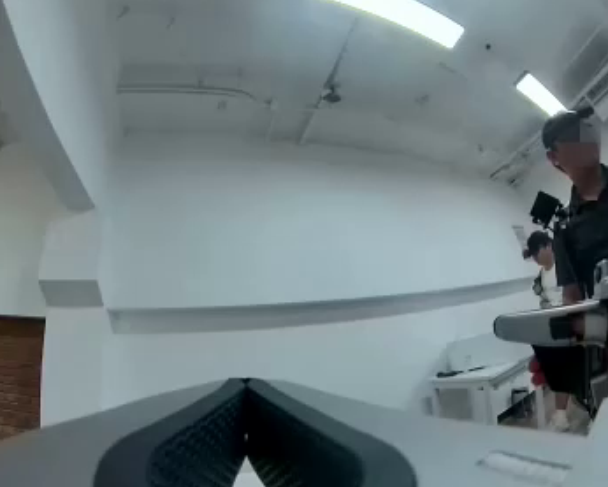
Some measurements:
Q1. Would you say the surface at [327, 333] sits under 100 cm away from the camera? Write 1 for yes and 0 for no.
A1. 0

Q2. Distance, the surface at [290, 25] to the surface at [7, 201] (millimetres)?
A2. About 2737 mm

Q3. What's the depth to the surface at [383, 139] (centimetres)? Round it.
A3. About 283 cm

